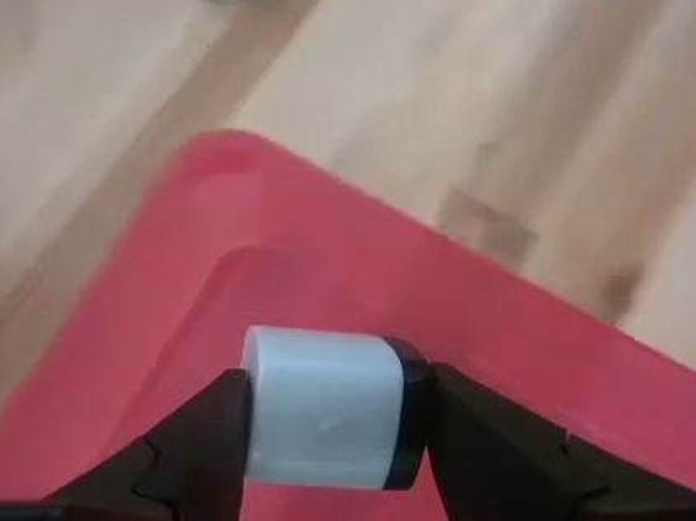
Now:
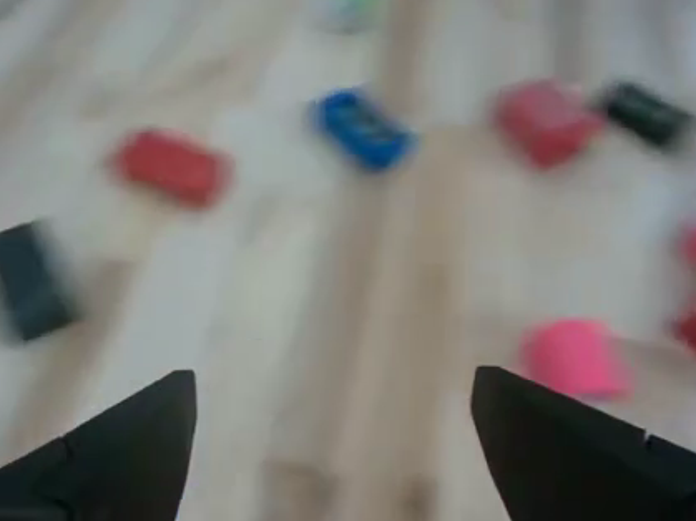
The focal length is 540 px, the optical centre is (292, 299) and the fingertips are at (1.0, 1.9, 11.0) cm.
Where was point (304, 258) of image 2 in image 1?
out of view
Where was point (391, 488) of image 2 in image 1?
[591, 266]
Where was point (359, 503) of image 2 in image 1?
[549, 269]
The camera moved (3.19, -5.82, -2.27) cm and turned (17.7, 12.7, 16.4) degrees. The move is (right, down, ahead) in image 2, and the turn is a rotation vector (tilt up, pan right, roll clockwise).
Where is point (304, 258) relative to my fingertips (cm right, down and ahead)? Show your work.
Same point in image 1: out of view, so can't triangulate
Depth: about 32.6 cm
Right of the camera = (x - centre x) * depth / focal length = (304 - 292) * 32.6 / 540 = 0.7 cm
Down from the camera = (y - centre y) * depth / focal length = (258 - 299) * 32.6 / 540 = -2.5 cm
Offset = (right, down, depth) - fingertips = (0.7, -2.5, 32.6) - (1.0, 1.9, 11.0) = (-0.3, -4.4, 21.6) cm
If I closed now, would that point be between the fingertips? no
